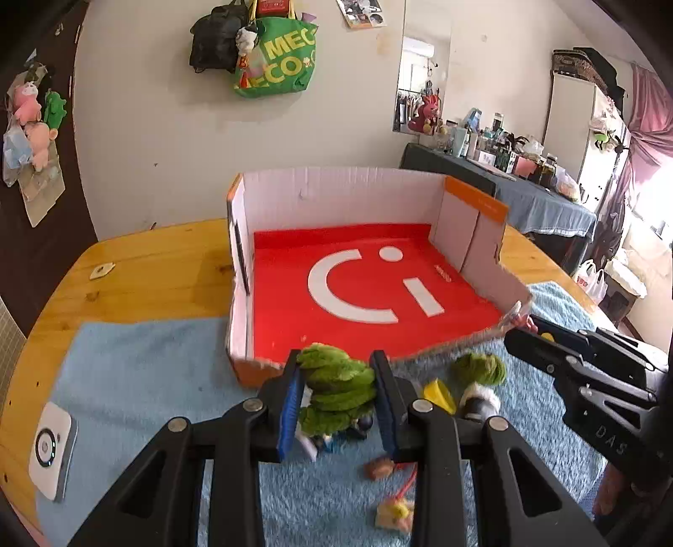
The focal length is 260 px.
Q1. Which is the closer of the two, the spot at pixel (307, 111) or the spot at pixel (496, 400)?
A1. The spot at pixel (496, 400).

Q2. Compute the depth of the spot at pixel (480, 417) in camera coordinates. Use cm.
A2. Roughly 15.1 centimeters.

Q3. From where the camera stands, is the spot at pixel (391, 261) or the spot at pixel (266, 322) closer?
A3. The spot at pixel (266, 322).

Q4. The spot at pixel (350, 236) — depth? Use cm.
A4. Roughly 35.1 centimeters.

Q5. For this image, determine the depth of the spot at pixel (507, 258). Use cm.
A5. Roughly 38.7 centimeters.

